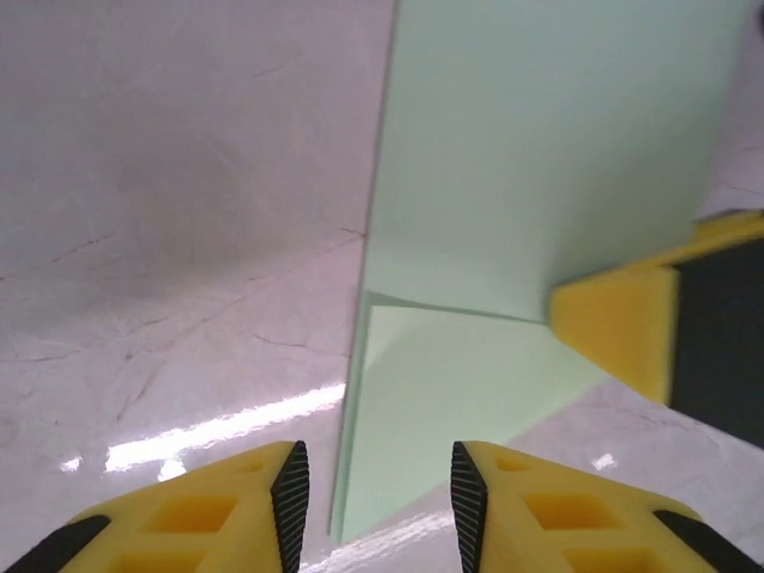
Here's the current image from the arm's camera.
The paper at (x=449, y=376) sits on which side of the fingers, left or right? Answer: right
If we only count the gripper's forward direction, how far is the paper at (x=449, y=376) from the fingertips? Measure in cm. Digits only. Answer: 7.3
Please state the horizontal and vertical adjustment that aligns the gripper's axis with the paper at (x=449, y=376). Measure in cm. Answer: right by 2.7, down by 3.3
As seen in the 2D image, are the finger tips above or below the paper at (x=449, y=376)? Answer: below
